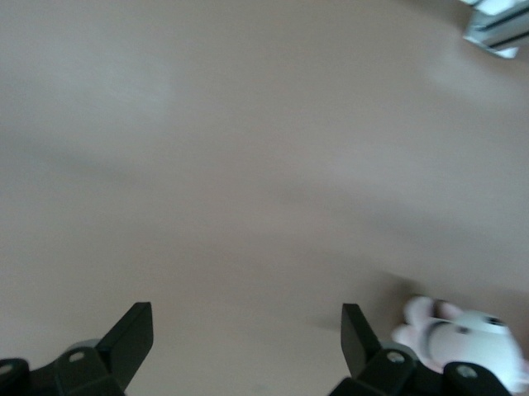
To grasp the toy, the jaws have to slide right.
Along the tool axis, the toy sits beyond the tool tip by 10 in.
